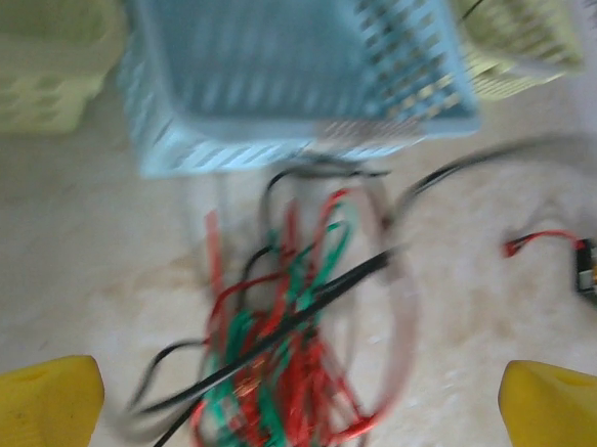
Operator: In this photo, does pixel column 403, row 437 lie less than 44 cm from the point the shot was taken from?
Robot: yes
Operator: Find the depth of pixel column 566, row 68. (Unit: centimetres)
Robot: Approximately 36.4 cm.
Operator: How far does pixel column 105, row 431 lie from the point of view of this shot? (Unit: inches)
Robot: Roughly 7.1 in.
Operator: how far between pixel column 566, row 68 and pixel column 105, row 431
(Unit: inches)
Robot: 17.6 in or so.
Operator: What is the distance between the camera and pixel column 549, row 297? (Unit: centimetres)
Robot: Around 41.4 cm.
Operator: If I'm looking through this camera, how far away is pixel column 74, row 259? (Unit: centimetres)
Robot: Depth: 19.0 cm.
